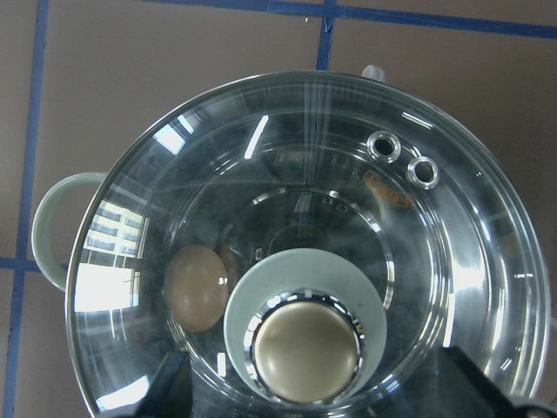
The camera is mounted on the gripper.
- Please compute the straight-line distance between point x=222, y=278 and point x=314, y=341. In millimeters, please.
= 140
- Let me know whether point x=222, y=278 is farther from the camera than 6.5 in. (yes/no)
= Yes.
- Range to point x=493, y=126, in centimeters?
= 32.6
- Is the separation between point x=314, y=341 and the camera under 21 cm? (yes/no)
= Yes.
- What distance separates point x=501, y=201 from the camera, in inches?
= 7.8
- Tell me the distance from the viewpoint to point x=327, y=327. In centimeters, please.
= 14.2
